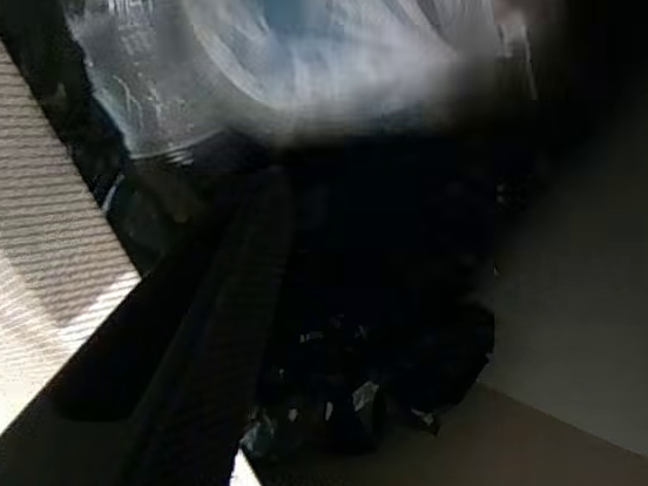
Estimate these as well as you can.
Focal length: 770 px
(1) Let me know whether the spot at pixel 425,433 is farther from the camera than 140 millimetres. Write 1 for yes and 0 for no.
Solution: 1
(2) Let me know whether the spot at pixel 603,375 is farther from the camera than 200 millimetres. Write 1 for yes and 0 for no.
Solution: 1
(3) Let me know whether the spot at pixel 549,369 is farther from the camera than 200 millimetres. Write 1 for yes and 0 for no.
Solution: 1
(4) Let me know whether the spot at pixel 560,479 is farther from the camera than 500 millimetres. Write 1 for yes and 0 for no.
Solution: 0
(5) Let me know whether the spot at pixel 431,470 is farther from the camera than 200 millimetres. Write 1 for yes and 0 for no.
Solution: 1
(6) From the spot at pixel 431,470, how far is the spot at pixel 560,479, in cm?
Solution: 5.0 centimetres
